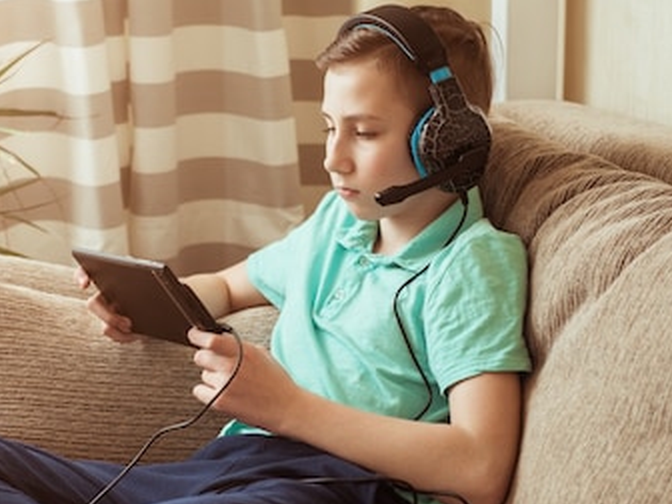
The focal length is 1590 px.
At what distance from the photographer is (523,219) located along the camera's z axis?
1.78m

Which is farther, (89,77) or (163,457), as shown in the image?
(89,77)

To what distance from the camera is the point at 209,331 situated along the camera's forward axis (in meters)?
1.70

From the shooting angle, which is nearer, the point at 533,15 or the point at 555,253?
the point at 555,253

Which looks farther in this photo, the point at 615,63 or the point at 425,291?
the point at 615,63

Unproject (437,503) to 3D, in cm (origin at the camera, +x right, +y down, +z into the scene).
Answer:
(10, 26, 163)

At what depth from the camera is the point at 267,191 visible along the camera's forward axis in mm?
2739

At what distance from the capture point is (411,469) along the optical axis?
1.58 m

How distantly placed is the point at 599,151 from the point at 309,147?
100cm

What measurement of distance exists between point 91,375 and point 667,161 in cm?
72

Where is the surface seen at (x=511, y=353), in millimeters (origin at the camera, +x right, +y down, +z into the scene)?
(176, 102, 1615)

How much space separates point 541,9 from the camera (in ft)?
7.82

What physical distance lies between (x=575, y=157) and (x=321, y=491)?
50 centimetres

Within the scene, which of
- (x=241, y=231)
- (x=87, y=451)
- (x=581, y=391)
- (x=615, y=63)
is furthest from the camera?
(x=241, y=231)

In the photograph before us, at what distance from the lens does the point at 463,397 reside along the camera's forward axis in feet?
5.27

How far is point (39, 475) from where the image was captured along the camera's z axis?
5.63 ft

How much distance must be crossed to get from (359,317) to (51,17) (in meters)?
1.02

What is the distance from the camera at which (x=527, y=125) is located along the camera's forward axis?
212 centimetres

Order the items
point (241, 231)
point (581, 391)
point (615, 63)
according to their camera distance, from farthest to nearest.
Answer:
point (241, 231) > point (615, 63) > point (581, 391)

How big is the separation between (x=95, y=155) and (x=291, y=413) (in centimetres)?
100

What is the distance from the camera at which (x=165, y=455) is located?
191 cm

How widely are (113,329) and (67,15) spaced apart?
2.55ft

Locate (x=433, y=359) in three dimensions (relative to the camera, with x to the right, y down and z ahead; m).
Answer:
(0.10, 0.11, 1.65)
